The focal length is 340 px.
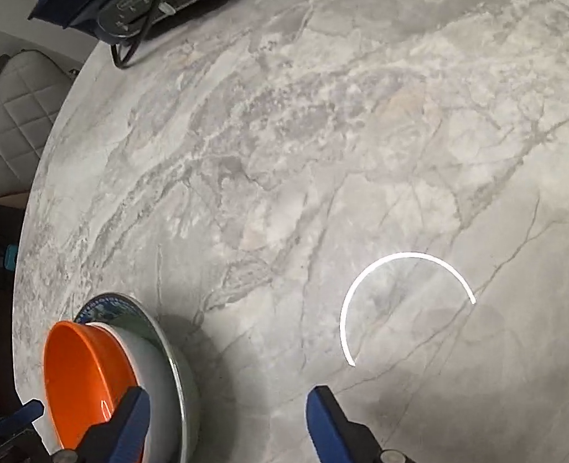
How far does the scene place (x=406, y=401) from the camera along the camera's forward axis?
0.140 m

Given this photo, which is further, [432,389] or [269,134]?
[269,134]

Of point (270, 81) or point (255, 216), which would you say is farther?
point (270, 81)

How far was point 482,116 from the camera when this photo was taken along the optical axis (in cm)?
15.6

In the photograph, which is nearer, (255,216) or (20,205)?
(255,216)

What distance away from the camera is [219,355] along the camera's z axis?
0.655 feet

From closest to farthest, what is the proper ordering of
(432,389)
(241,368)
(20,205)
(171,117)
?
(432,389)
(241,368)
(171,117)
(20,205)

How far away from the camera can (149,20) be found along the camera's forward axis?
28.0cm

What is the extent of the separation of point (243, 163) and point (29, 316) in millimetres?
409

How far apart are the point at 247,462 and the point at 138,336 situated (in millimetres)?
102

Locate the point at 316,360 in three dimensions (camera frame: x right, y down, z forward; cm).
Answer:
(1.8, 6.6, 16.8)

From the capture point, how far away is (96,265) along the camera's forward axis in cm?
29.9

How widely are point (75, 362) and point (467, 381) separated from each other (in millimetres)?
240

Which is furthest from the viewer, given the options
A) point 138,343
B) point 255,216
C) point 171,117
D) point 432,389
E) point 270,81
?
point 171,117

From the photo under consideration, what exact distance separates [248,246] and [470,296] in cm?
13.1

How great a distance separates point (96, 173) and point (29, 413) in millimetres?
273

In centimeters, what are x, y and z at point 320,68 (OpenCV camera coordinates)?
(2.9, -11.3, 21.6)

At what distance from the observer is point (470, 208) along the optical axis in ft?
0.493

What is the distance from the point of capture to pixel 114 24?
31.3 centimetres

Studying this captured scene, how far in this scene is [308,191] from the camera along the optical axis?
198mm

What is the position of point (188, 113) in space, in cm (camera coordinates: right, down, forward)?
(-7.8, -10.5, 27.7)

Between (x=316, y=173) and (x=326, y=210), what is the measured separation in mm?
24

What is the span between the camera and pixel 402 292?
0.516ft
